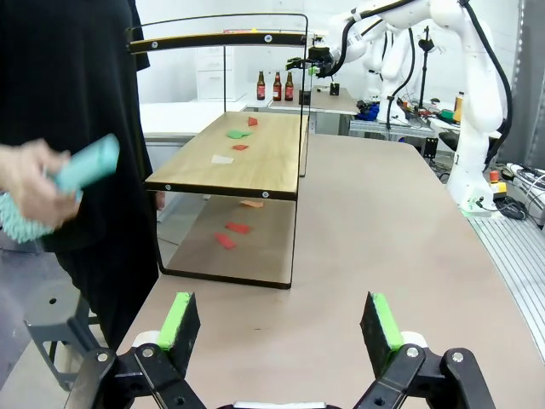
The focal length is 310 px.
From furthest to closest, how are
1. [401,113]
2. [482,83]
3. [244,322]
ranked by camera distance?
1. [401,113]
2. [482,83]
3. [244,322]

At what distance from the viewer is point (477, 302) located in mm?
413

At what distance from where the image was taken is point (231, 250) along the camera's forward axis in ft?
1.723

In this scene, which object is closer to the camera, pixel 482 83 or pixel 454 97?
pixel 482 83

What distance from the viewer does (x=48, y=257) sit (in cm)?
160.1

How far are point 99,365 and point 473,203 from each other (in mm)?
1105

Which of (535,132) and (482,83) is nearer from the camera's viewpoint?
(482,83)

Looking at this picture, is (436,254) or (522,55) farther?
(522,55)

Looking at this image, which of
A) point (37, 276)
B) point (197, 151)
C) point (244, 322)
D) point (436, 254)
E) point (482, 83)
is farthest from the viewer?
point (37, 276)

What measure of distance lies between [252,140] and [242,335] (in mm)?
324

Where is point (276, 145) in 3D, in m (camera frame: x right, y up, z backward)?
(-0.002, 0.107, -0.507)

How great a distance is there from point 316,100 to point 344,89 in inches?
28.66

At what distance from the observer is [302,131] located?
1.886 ft

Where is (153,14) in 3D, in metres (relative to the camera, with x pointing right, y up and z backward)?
(-0.972, 1.538, -1.949)

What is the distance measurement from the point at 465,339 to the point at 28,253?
2.334 meters

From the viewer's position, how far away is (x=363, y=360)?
0.339 m

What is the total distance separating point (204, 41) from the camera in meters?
0.288

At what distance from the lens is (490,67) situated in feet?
2.276

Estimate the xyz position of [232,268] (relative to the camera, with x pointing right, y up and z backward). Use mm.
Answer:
(-72, -94, -483)

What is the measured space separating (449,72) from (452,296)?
3805mm

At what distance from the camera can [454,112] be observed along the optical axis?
200.3 centimetres

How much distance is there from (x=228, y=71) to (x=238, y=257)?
1.862m

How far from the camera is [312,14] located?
10.119 ft
